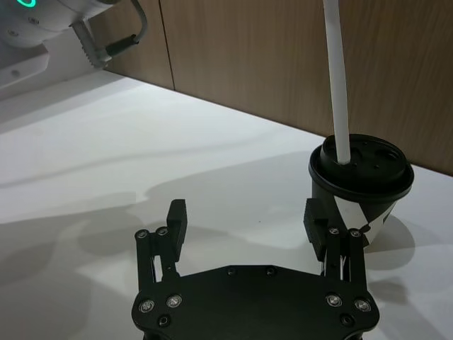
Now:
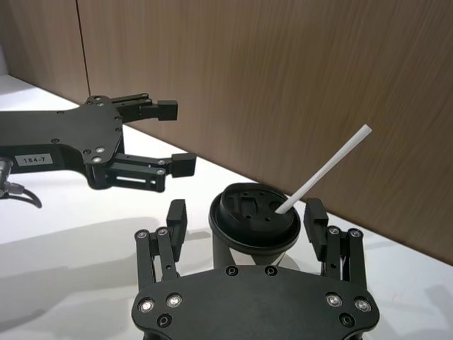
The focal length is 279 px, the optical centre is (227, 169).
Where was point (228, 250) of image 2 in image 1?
[333, 197]
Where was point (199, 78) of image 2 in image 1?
[279, 40]
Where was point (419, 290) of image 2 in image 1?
out of view
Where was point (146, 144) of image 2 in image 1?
[228, 116]
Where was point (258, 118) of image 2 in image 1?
[347, 73]
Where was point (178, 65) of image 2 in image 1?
[256, 31]
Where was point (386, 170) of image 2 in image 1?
out of view
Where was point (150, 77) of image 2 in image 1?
[229, 49]
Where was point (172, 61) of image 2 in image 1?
[250, 27]
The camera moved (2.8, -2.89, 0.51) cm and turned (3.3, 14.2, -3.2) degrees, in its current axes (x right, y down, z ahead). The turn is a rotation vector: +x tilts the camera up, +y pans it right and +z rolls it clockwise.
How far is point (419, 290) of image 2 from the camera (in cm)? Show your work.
In image 1: out of view, so can't triangulate
Depth by eye ≈ 35.2 cm
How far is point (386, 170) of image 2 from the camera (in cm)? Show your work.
In image 1: out of view, so can't triangulate
Depth by eye ≈ 37.1 cm
